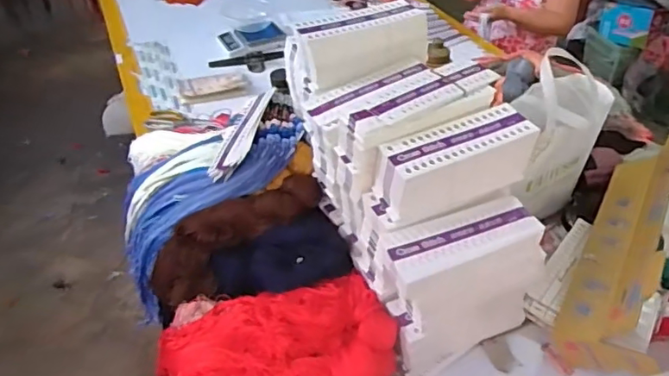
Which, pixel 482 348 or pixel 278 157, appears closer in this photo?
pixel 482 348

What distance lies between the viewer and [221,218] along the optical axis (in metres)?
1.066

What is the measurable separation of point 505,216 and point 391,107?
0.833 feet

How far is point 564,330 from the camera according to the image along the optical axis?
94.2 cm

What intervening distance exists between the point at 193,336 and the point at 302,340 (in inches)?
7.62

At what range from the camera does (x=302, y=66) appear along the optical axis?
1066 millimetres

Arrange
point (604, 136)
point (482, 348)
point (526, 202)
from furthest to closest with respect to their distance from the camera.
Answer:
point (604, 136) > point (526, 202) > point (482, 348)

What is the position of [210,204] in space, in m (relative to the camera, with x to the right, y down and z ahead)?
(-0.242, 0.033, 1.068)

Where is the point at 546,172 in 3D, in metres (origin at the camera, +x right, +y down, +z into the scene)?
(0.414, -0.029, 1.071)

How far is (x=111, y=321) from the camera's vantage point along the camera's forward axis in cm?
170.5

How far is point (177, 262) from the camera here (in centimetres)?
108.2

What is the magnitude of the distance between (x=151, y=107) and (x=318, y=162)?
75.1cm

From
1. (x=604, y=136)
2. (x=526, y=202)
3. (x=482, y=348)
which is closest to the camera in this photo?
(x=482, y=348)

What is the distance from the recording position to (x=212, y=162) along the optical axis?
1138mm

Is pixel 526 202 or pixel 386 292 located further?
pixel 526 202

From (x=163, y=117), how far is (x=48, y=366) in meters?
0.860

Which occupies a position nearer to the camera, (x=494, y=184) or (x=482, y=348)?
(x=494, y=184)

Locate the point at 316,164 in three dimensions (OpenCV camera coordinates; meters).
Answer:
(-0.035, -0.046, 1.054)

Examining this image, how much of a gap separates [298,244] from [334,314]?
0.545 ft

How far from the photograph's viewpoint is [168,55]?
185.7 cm

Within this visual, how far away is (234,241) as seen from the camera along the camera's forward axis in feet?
3.466

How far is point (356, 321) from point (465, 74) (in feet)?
1.535

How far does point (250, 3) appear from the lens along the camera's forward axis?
207.8cm
